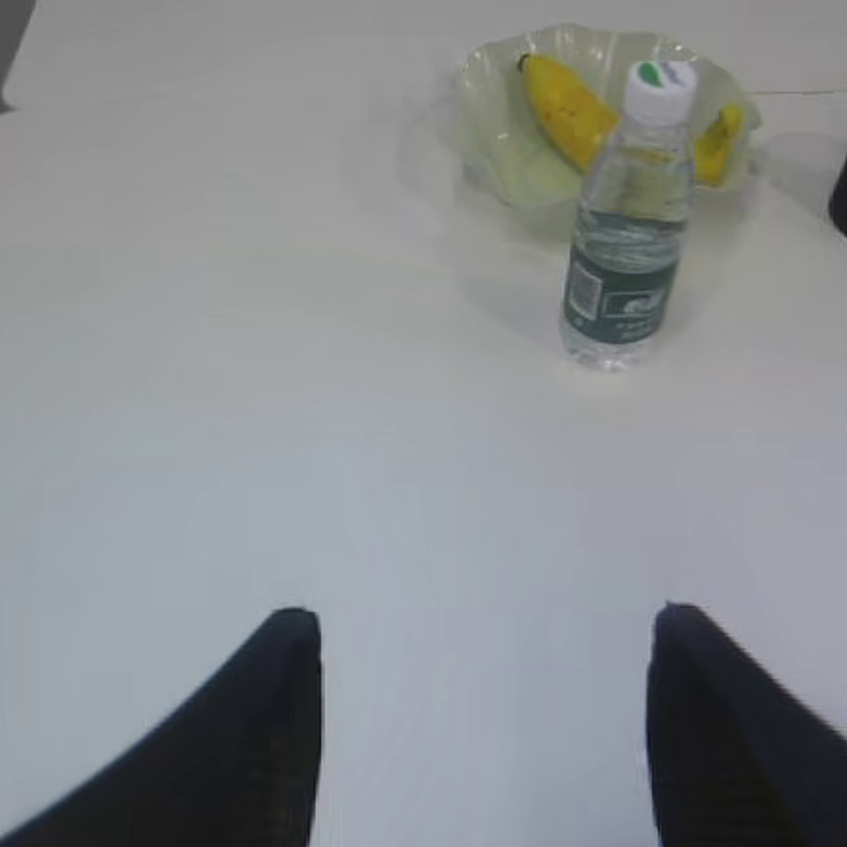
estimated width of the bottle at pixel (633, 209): 5.5 centimeters
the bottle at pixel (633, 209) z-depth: 47.1 centimeters
